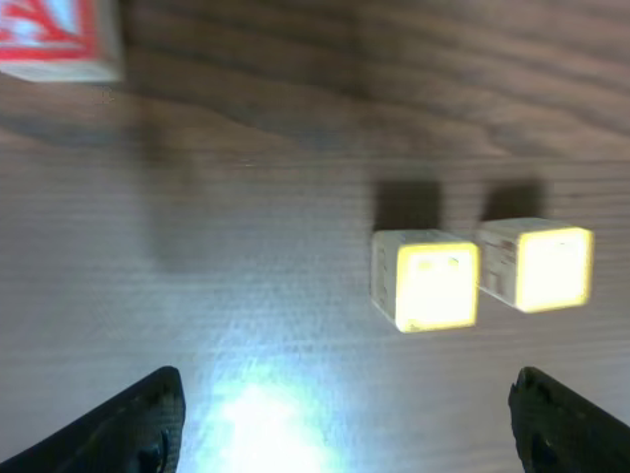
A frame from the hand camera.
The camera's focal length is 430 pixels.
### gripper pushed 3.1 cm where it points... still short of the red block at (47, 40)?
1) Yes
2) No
1

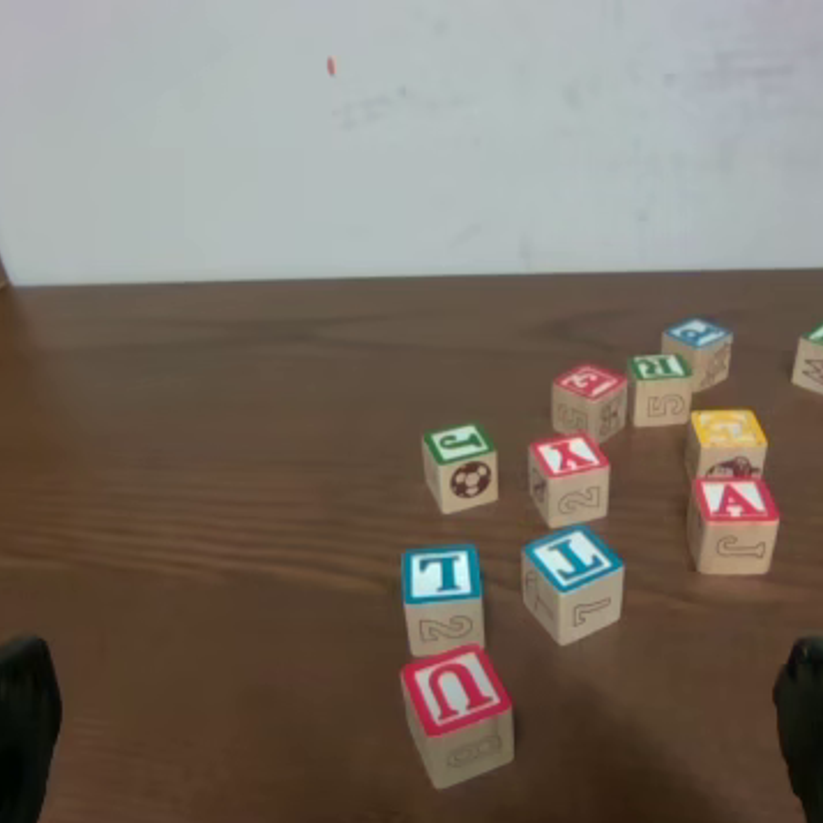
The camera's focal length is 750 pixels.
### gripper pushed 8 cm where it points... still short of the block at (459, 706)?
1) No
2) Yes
2

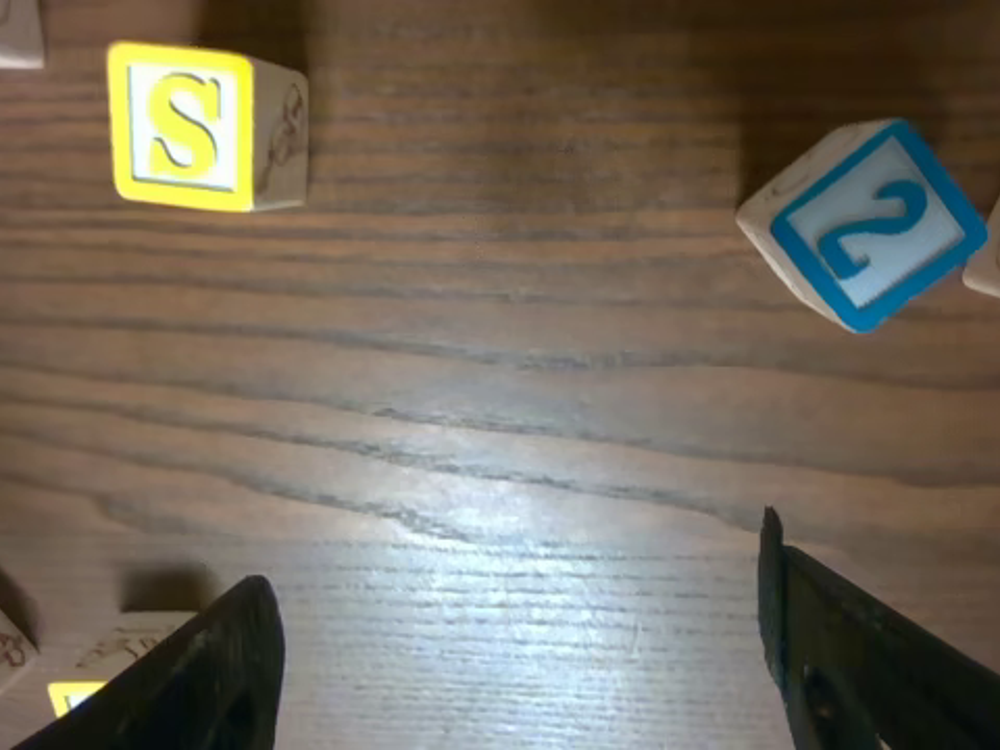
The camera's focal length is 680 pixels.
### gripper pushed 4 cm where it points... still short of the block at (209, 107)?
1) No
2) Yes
2

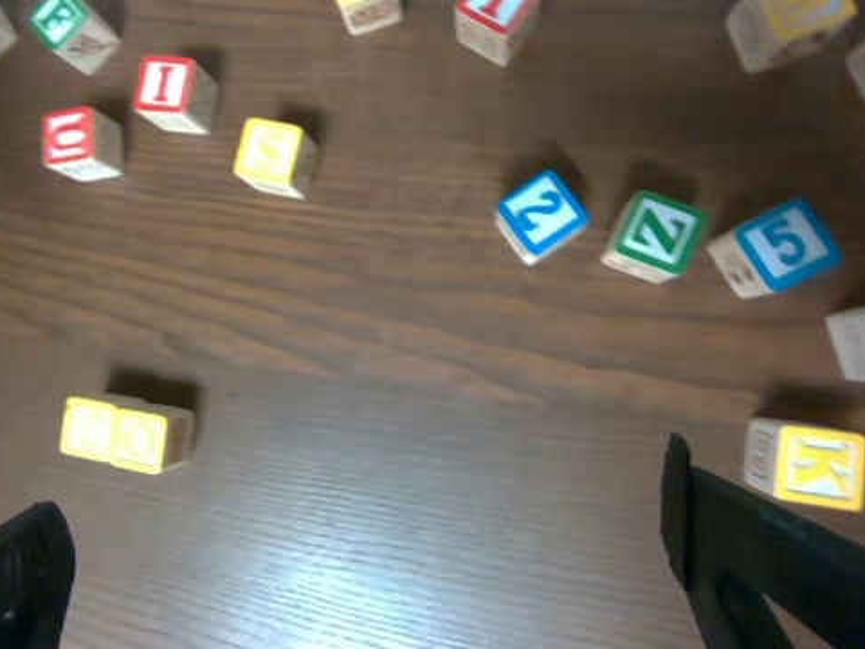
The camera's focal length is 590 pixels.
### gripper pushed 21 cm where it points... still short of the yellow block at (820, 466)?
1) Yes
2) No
2

